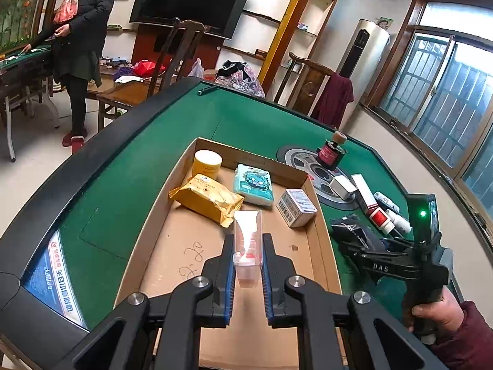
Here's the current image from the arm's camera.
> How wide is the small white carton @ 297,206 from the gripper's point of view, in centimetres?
4.7 centimetres.
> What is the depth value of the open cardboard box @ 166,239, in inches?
8.4 inches.
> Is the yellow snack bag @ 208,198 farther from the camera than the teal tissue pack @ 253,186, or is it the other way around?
The teal tissue pack.
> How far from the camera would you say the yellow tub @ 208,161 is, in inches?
11.3 inches.
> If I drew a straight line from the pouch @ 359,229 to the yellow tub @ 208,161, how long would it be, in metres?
0.242 metres.
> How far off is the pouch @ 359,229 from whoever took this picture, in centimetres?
28.0 centimetres.
